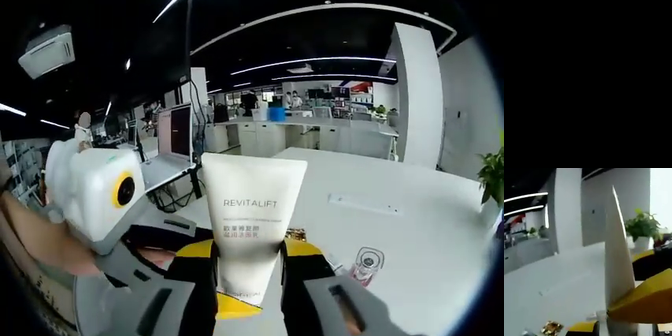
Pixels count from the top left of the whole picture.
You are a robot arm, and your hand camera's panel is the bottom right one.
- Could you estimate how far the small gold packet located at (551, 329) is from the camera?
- It's roughly 0.307 m from the lens.
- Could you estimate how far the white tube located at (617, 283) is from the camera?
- It's roughly 0.066 m from the lens.
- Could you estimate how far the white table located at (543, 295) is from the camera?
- It's roughly 0.503 m from the lens.
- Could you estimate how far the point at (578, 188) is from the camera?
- It's roughly 2.676 m from the lens.
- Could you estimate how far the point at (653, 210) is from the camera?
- It's roughly 2.040 m from the lens.
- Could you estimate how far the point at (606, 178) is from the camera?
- It's roughly 2.729 m from the lens.
